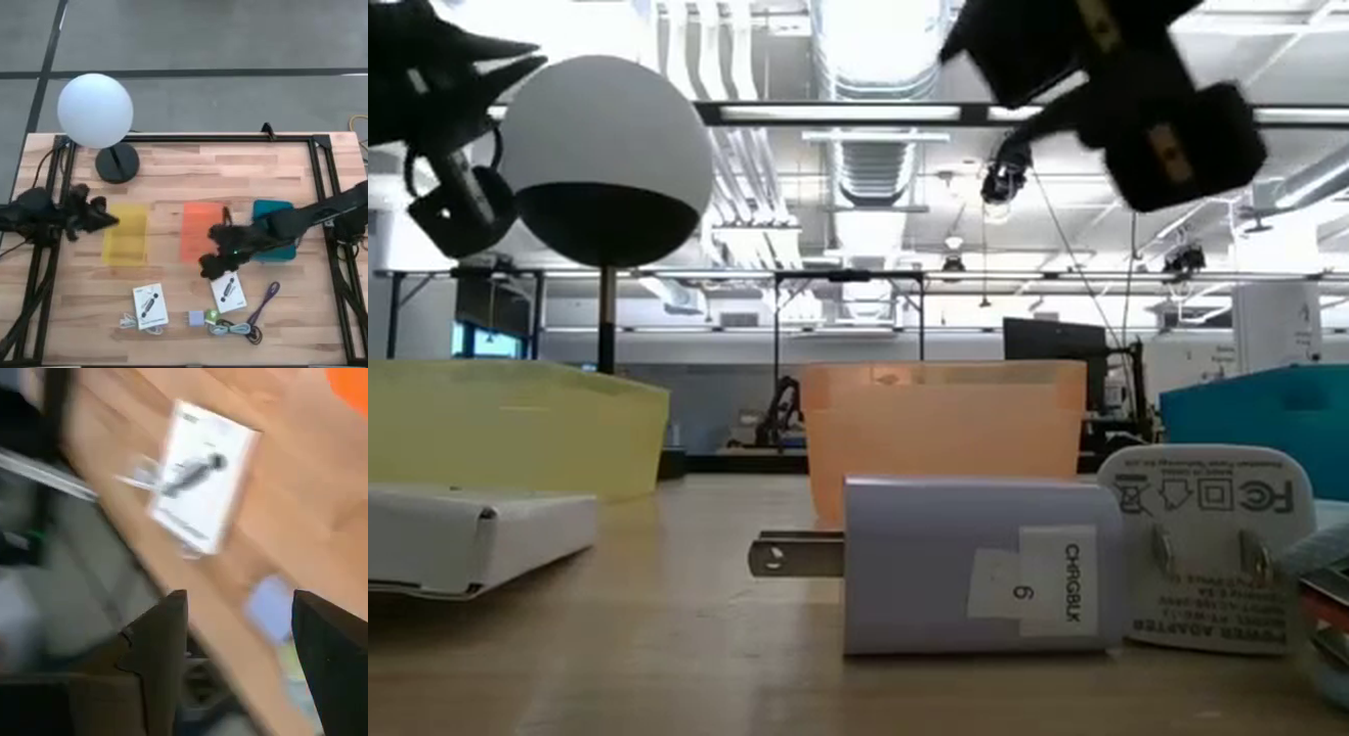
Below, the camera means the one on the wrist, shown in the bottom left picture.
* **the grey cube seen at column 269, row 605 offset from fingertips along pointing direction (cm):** 15.3
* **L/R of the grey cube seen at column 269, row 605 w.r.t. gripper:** right
